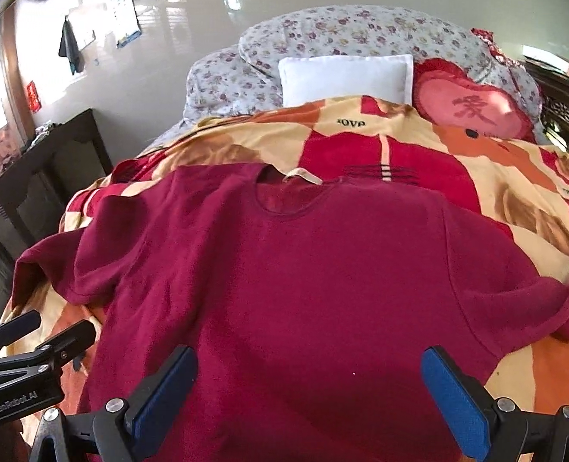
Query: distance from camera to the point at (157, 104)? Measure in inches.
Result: Approx. 49.4 in
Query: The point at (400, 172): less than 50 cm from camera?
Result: Yes
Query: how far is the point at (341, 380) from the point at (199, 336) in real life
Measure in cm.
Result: Approx. 11.7 cm
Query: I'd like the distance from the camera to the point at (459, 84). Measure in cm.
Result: Approx. 60.5 cm
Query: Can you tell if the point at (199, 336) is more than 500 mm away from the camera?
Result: No
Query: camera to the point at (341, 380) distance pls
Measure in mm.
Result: Approx. 150 mm
